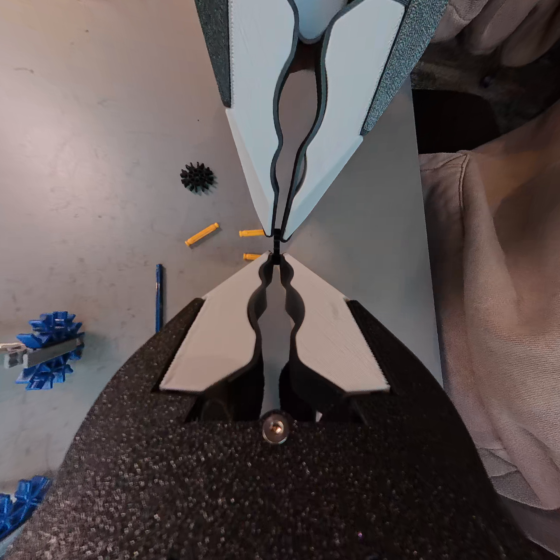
Depth comparison of the spot at (512, 21) and the spot at (540, 295): the farther is the spot at (512, 21).
A string stretched from the spot at (540, 295) to the spot at (559, 245) would measure 2.8 centimetres.
From where the picture was taken, the spot at (471, 151) is about 25.0 centimetres away.
Judging by eye, the spot at (394, 320) is 17.6 centimetres from the camera.
Looking through the camera, the spot at (40, 129) is about 16.2 centimetres away.
In this image, the depth of the spot at (498, 8) is roughly 18.9 centimetres.
